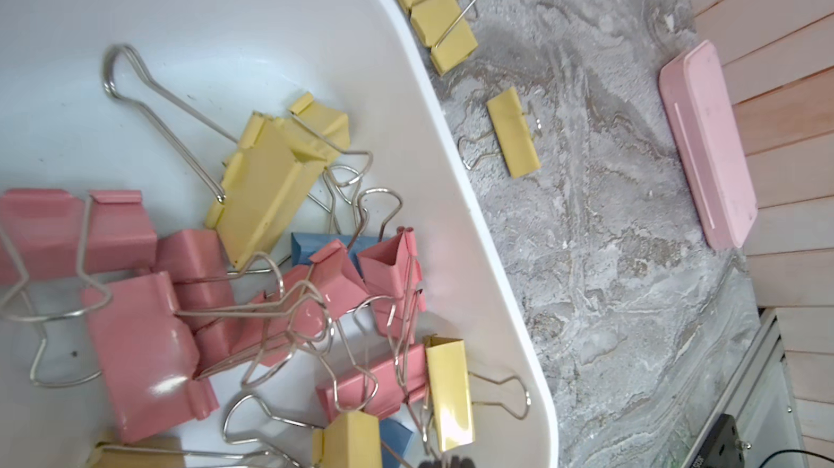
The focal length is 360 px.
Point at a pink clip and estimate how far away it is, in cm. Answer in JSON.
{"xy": [148, 354], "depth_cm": 11.2}
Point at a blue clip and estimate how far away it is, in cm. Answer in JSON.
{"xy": [396, 436], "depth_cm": 17.8}
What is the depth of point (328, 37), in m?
0.134
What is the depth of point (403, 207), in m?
0.164
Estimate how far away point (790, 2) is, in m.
0.399
